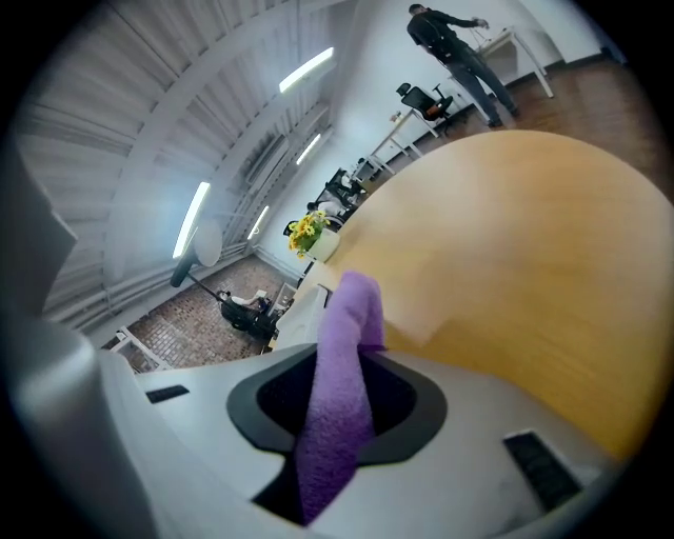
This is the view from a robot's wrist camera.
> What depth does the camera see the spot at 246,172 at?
Approximately 318 cm
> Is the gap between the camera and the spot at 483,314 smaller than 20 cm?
Yes
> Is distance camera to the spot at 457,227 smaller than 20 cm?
Yes
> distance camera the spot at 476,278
Approximately 10 cm
